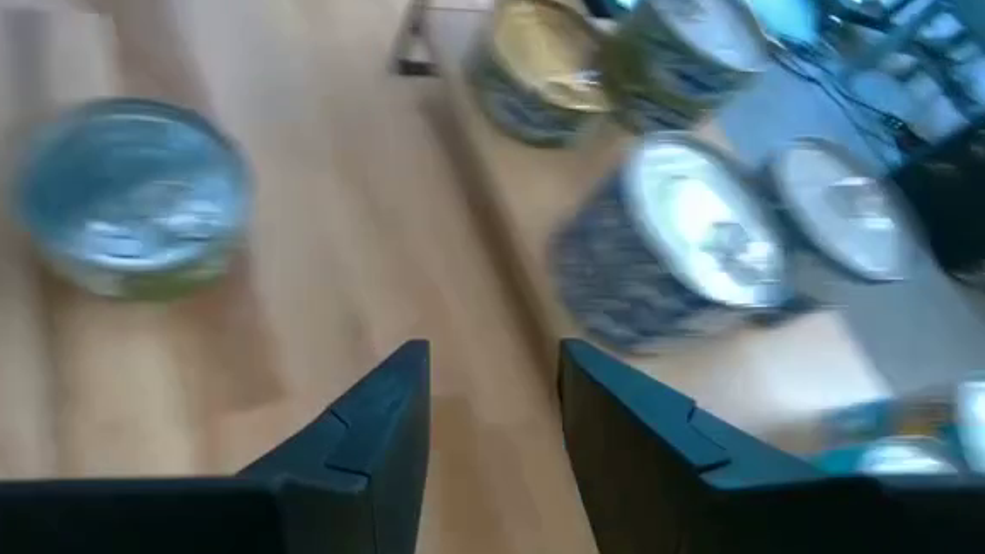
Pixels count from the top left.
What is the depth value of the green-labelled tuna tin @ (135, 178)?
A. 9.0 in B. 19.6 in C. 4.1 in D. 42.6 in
A
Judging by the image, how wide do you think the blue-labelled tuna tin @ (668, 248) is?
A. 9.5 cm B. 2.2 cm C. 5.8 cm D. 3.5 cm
A
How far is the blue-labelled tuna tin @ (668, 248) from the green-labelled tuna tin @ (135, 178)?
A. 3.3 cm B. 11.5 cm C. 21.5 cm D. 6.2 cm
C
